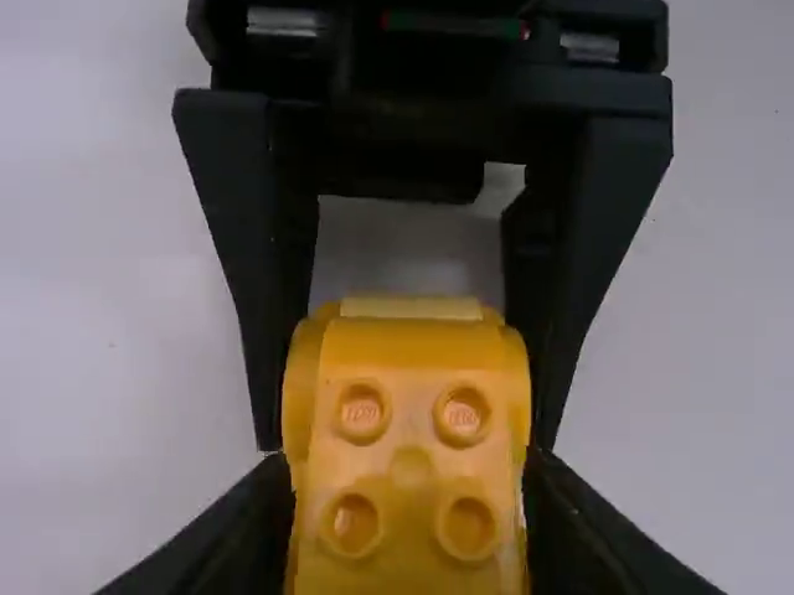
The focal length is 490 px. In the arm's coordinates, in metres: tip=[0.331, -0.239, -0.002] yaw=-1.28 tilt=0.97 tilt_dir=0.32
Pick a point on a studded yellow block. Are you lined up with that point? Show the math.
Studded yellow block: at (412, 415)
Going straight down, the gripper lands at: (410, 477)
Offset right in the picture ≈ 0.001 m
Offset up in the picture ≈ 0.008 m
Picture right, in the arm's axes = (cos(yaw), sin(yaw)) = (cos(-1.28), sin(-1.28)) = (0.287, -0.958)
Picture up, in the arm's axes = (-sin(yaw), cos(yaw)) = (0.958, 0.287)
Move = offset right · picture right + offset up · picture up = 0.001 · (0.287, -0.958) + 0.008 · (0.958, 0.287) = (0.008, 0.001) m
Target = tip + move = (0.331, -0.239) + (0.008, 0.001) = (0.339, -0.238) m
Length of the move = √(0.008² + 0.001²) = 0.008 m
Lined up (within 0.02 m)? 0.008 < 0.02, so yes
